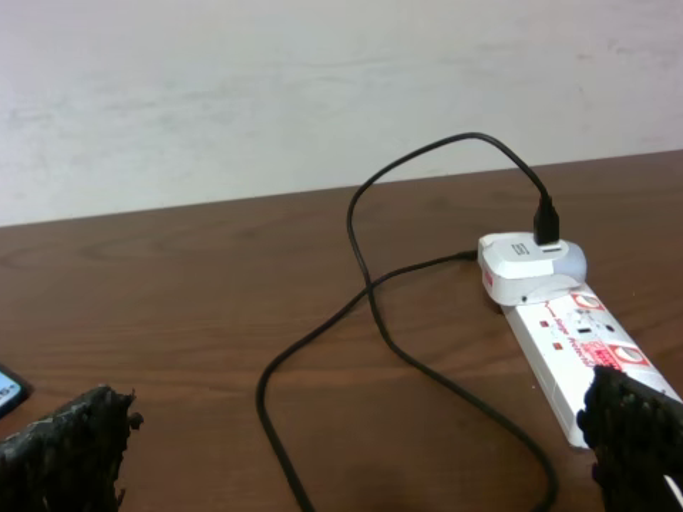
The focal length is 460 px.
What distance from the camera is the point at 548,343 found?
0.30 metres

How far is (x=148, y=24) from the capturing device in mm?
509

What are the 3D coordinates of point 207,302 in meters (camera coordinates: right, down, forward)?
(-0.125, 0.043, 0.430)

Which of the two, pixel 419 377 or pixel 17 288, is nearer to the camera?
pixel 419 377

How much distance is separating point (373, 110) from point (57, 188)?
428mm

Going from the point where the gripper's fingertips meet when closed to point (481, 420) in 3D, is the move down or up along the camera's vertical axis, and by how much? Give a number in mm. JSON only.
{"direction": "down", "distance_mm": 67}

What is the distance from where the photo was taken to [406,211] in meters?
0.53

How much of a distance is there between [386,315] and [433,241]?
0.398ft

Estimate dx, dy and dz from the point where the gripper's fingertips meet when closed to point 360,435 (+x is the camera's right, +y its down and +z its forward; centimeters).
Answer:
(1.2, 7.7, 19.1)

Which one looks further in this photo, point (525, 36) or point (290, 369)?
point (525, 36)

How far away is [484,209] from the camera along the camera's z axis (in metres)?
0.51

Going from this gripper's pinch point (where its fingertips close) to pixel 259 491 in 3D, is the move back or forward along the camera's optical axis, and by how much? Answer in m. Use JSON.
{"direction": "forward", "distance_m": 0.168}

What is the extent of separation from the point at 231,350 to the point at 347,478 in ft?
0.49

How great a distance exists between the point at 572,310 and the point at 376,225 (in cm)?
24.1

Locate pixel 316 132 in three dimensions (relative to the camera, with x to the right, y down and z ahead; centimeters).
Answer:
(-3.1, -15.2, 57.1)

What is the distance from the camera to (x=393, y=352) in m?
0.34

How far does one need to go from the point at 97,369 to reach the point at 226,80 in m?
0.35

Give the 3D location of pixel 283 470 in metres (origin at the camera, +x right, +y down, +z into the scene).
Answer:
(-0.034, 0.126, 0.272)

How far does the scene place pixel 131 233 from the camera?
579mm

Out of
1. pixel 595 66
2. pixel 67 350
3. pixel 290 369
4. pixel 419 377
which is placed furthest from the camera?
pixel 595 66

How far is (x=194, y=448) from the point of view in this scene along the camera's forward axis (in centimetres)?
29.4

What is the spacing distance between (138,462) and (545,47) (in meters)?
0.57

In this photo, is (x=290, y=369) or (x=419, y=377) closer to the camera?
(x=419, y=377)

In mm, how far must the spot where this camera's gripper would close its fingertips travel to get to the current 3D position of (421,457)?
197

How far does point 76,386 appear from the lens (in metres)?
0.36

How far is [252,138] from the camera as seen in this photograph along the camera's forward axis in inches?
22.62

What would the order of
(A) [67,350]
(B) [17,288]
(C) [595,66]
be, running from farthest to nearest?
(C) [595,66], (B) [17,288], (A) [67,350]
